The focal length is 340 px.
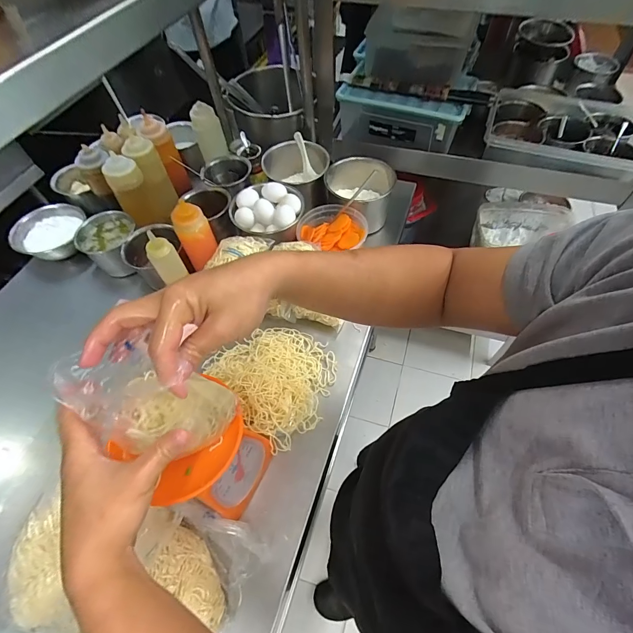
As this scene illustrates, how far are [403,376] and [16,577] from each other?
4.480 ft

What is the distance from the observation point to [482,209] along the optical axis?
118.4 cm

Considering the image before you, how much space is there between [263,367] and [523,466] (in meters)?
0.41

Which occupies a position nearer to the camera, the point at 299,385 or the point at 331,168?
the point at 299,385

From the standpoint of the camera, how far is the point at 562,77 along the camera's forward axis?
1137 millimetres

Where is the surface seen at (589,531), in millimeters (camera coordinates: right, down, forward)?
(138, 109, 161)

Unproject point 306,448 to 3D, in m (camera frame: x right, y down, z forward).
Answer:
(-0.016, 0.227, 0.573)

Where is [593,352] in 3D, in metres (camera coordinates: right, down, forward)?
(0.174, 0.023, 0.209)

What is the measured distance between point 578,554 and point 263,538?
1.411ft

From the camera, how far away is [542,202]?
3.956ft

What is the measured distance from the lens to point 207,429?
36.0 cm

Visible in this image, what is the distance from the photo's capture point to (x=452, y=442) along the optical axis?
282mm

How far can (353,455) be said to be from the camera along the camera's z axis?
4.392 ft

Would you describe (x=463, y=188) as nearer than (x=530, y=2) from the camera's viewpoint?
No

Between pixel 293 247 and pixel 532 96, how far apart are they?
0.91 m

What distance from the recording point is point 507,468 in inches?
9.12

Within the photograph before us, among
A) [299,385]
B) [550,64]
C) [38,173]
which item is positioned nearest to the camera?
[299,385]

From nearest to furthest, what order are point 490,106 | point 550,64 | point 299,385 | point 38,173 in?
point 299,385 → point 490,106 → point 550,64 → point 38,173

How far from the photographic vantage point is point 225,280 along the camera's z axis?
28.8cm

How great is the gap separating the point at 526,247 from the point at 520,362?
0.12 m

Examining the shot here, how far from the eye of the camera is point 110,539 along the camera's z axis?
25.5 centimetres

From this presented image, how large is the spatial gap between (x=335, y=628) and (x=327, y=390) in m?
0.98

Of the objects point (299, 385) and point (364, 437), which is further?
point (364, 437)
